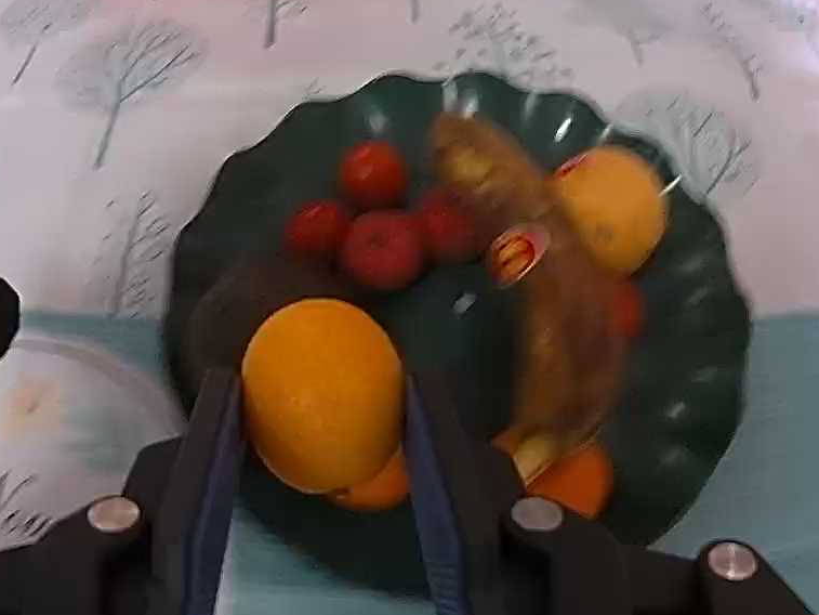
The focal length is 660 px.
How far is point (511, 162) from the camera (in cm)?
24.1
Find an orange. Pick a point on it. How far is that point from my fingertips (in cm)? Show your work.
Where the fingertips would meet: pixel (327, 397), depth ≈ 12.9 cm
Orange: pixel (322, 394), depth ≈ 11.2 cm
Ahead = object depth - fingertip depth = 11.2 - 12.9 = -1.7 cm
Right of the fingertips ≈ -0.1 cm
Down from the fingertips ≈ -0.5 cm
Total distance = √(ahead² + right² + down²) = √((-1.7)² + (-0.1)² + (-0.5)²) = 1.8 cm
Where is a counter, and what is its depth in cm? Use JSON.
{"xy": [212, 35], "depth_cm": 40.2}
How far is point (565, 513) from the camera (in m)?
0.077
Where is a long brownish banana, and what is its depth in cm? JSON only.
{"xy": [558, 316], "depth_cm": 20.2}
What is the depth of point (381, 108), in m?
0.319
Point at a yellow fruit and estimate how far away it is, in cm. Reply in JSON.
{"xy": [612, 208], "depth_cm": 24.0}
